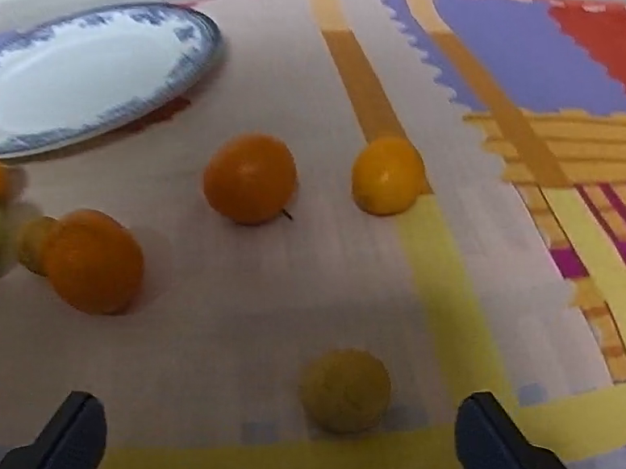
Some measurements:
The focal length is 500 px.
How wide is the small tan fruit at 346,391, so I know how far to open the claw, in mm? 30
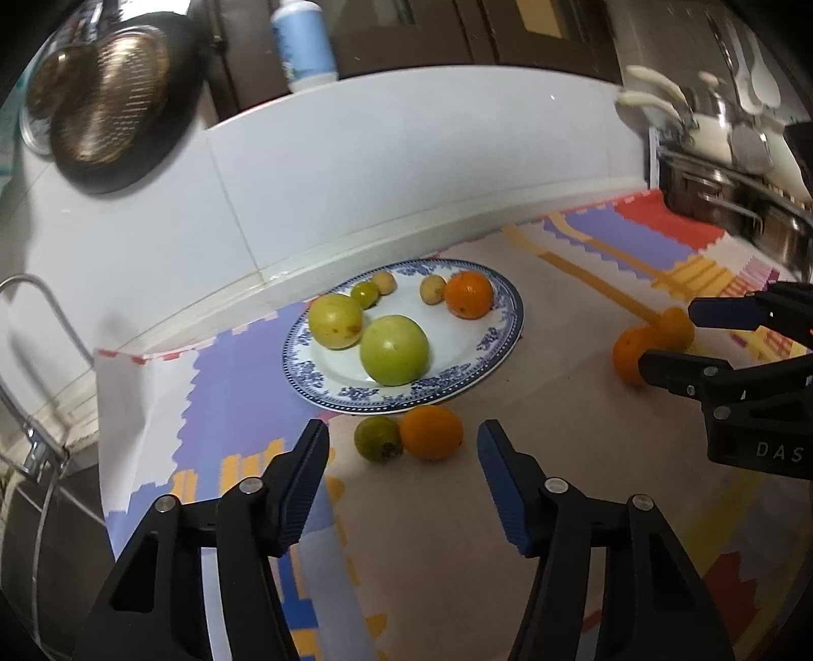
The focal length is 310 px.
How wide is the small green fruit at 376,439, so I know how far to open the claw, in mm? 28
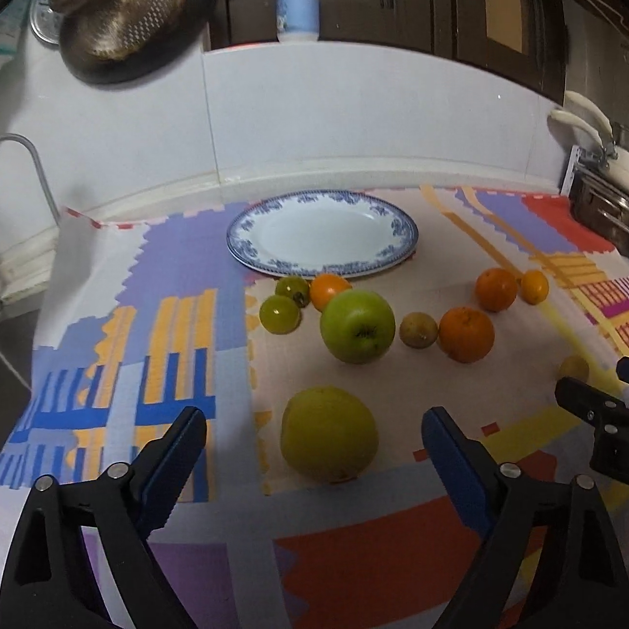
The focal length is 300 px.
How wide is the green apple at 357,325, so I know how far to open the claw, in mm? 49
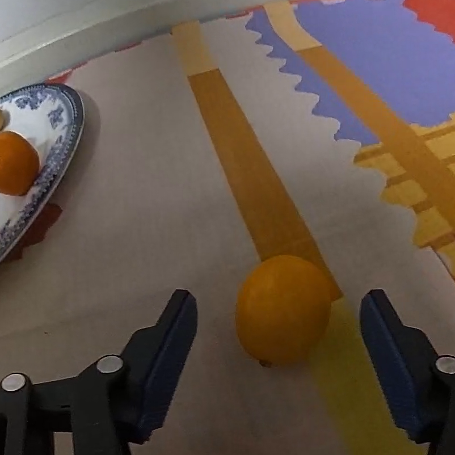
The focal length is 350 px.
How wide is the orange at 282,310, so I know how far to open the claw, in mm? 32
